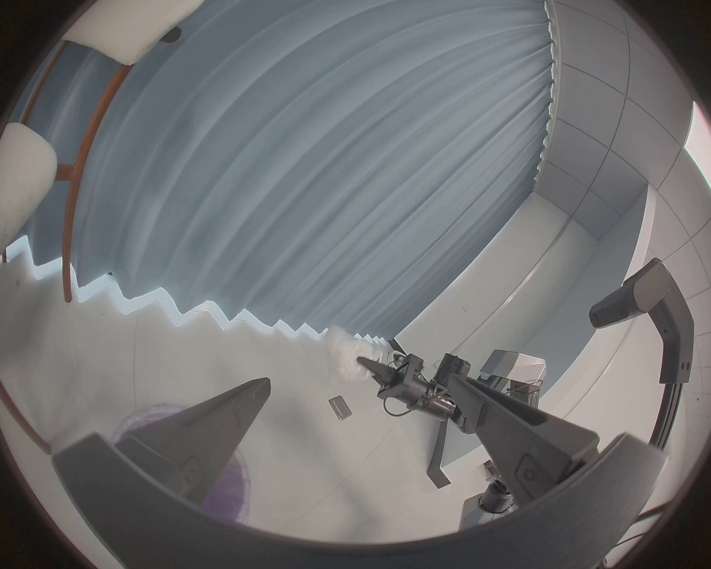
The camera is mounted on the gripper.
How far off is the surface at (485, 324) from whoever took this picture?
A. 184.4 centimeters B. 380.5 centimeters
A. 184.4 centimeters
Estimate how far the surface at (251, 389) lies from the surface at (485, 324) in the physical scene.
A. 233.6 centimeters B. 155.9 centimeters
A. 233.6 centimeters
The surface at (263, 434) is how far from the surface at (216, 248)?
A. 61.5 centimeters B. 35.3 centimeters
A. 61.5 centimeters
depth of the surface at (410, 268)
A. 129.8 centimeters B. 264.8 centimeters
A. 129.8 centimeters
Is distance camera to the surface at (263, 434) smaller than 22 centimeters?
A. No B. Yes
A. No
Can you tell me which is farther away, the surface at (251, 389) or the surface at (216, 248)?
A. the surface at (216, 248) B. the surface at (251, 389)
A. the surface at (216, 248)
